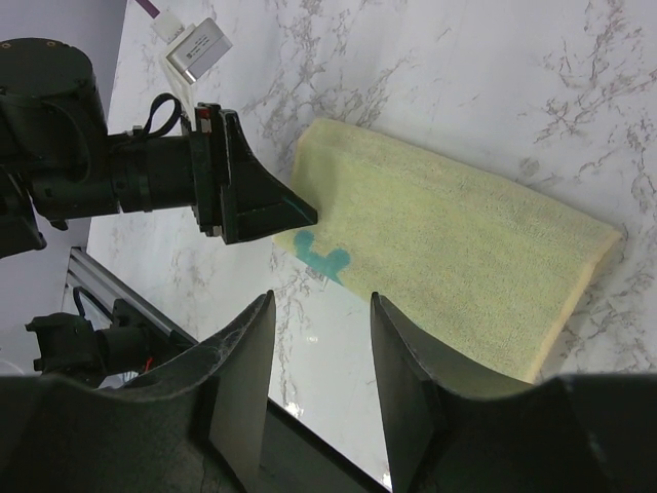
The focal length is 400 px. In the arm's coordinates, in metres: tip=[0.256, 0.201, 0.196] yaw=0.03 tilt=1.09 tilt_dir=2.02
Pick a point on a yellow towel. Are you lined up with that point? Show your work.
Yellow towel: at (487, 261)
Going straight down, the gripper lands at: (469, 290)
Gap right in the picture ≈ 0.014 m
Gap up in the picture ≈ 0.020 m
Picture right, in the arm's axes = (cos(yaw), sin(yaw)) = (cos(0.03), sin(0.03)) = (1.000, 0.030)
Picture up, in the arm's axes = (-sin(yaw), cos(yaw)) = (-0.030, 1.000)
Move = gap right × picture right + gap up × picture up = 0.014 × (1.000, 0.030) + 0.020 × (-0.030, 1.000) = (0.013, 0.020) m
New position = tip + move = (0.256, 0.201) + (0.013, 0.020) = (0.269, 0.221) m
Length of the move = √(0.013² + 0.020²) = 0.024 m
Lined up (within 0.02 m)? 0.024 ≥ 0.02, so no
